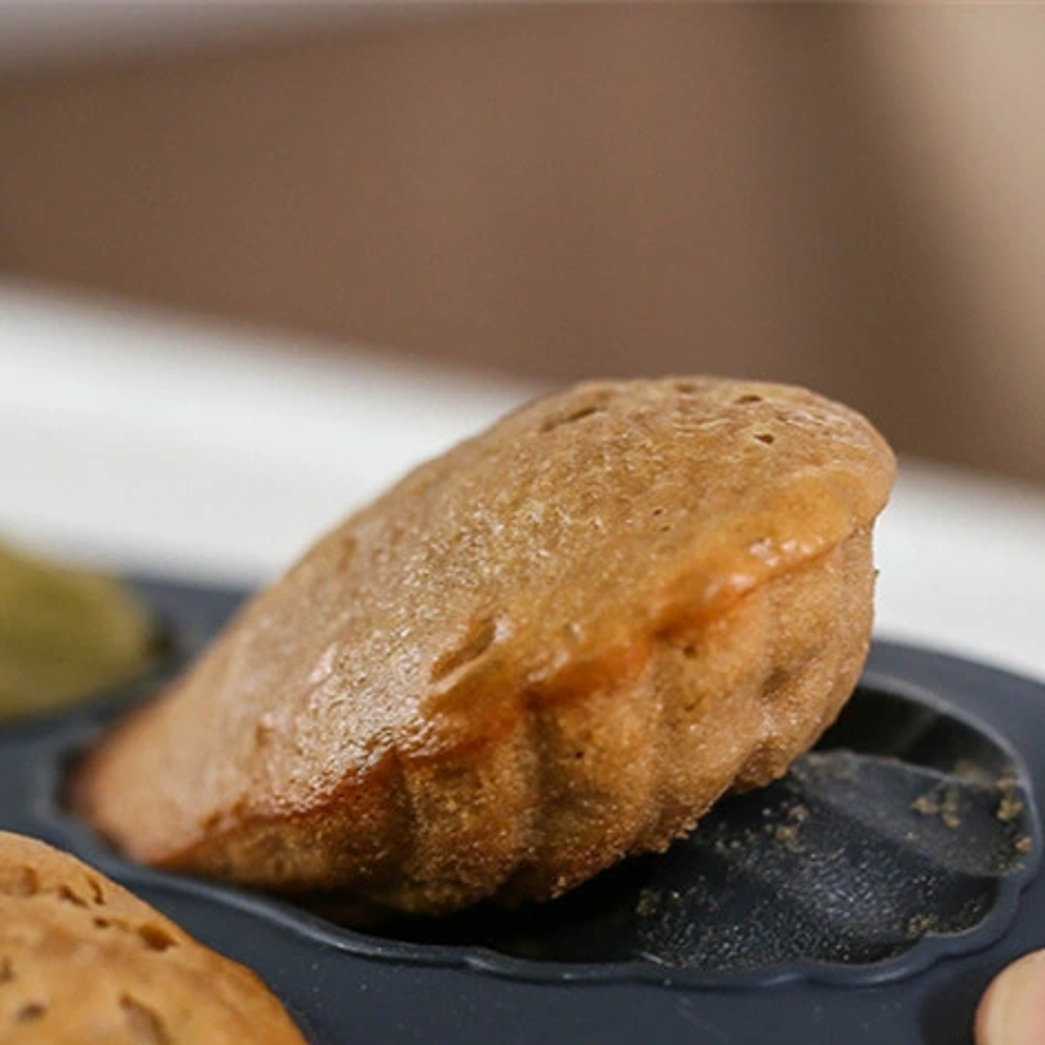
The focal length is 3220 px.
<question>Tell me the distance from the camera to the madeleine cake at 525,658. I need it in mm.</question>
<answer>236 mm</answer>
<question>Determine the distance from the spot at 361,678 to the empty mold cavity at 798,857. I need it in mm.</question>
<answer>38 mm</answer>
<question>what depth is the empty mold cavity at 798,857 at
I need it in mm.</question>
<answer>256 mm</answer>
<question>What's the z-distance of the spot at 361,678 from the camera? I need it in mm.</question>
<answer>248 mm</answer>
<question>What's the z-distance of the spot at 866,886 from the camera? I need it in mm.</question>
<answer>255 mm</answer>
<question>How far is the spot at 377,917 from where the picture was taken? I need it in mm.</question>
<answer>260 mm</answer>
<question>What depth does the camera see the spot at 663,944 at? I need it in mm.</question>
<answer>252 mm</answer>
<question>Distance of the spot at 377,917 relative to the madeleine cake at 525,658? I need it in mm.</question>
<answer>34 mm</answer>
